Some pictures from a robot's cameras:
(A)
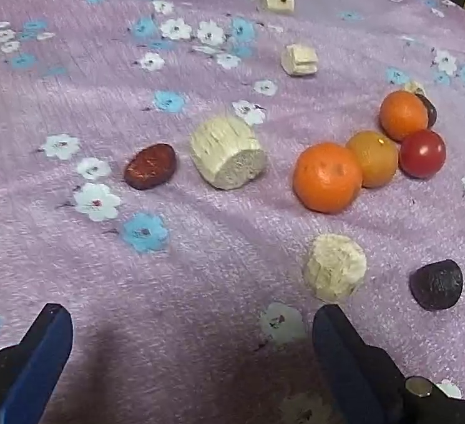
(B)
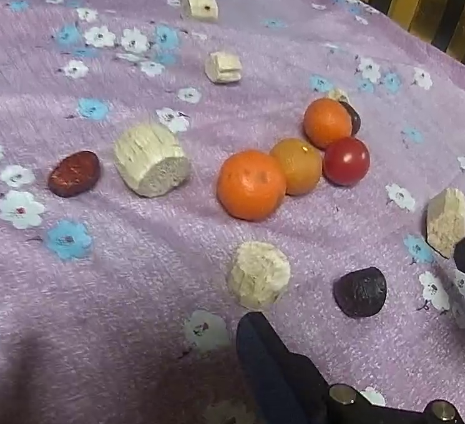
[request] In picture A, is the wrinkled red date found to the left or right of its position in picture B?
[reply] Right.
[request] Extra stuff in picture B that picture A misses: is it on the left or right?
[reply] Right.
